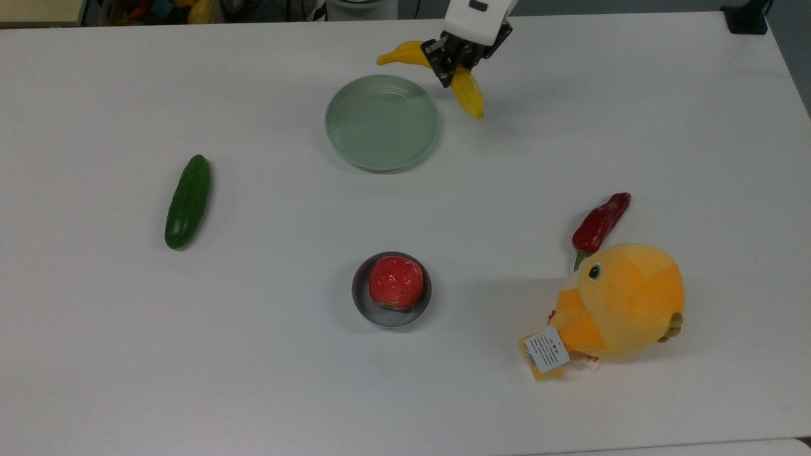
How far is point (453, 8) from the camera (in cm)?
63.7
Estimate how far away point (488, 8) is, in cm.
63.8
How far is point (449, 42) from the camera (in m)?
0.74
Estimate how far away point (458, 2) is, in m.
0.64
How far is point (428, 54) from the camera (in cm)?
75.3
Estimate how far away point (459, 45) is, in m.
0.76
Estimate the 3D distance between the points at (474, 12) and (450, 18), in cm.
2.8
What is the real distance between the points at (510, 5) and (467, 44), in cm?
11.2
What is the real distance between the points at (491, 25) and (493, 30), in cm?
0.6
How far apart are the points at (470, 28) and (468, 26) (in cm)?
0.3
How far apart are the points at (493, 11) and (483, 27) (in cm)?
2.2
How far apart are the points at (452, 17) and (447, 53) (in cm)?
15.5
